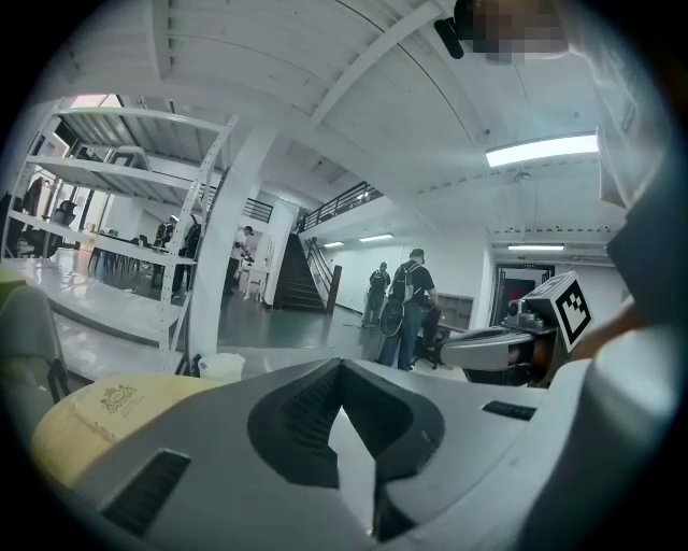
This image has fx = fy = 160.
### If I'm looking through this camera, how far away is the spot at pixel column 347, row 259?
5.90 metres

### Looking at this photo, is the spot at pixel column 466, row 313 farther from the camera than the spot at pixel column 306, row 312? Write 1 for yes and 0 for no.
0

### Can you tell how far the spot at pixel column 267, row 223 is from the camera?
6.63 metres

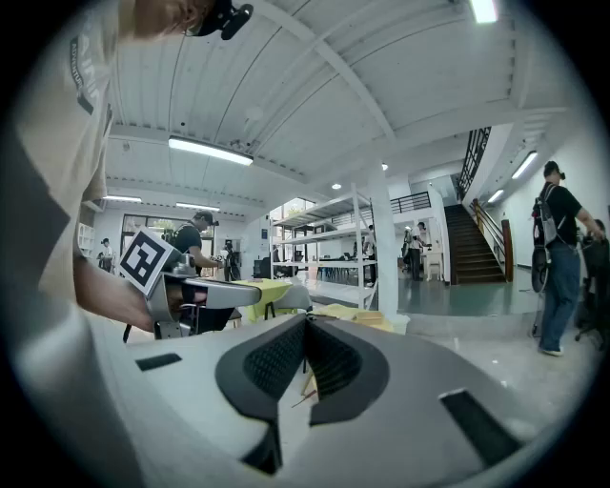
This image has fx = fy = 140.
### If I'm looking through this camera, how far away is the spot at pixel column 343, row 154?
2.35 metres

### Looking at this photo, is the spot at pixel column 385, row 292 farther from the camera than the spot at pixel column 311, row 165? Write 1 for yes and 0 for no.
0

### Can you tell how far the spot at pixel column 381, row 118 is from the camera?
1.35 metres

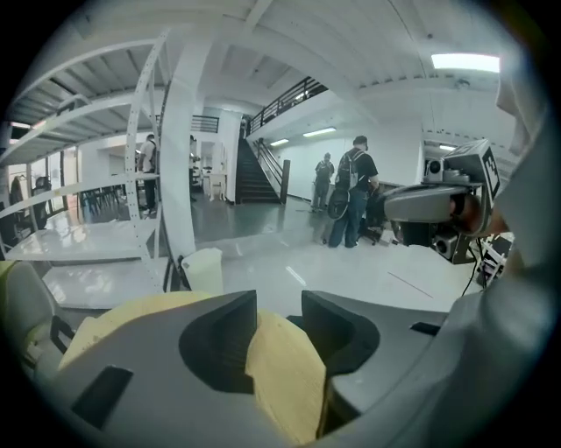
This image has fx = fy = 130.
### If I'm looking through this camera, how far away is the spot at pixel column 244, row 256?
1.70 metres

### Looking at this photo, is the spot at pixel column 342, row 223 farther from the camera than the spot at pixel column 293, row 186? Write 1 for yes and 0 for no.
0

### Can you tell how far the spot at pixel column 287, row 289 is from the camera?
1.25 metres

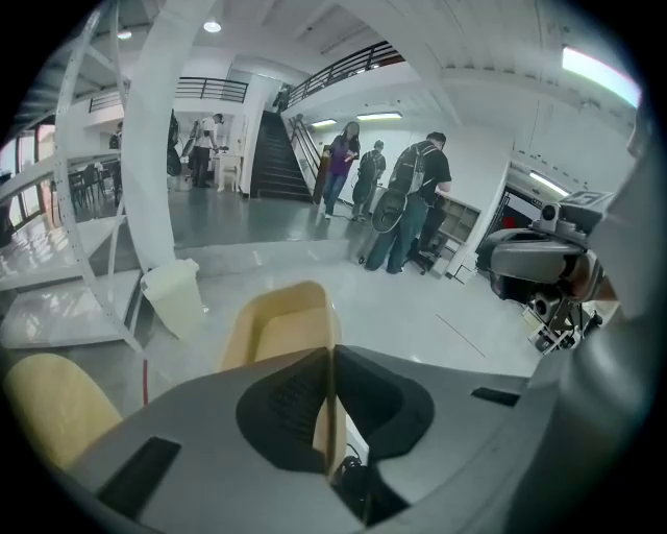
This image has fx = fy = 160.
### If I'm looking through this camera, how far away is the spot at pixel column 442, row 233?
2.23 metres

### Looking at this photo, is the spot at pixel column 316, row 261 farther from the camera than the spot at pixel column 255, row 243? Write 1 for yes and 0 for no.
1

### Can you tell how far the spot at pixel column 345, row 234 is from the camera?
2.10 metres

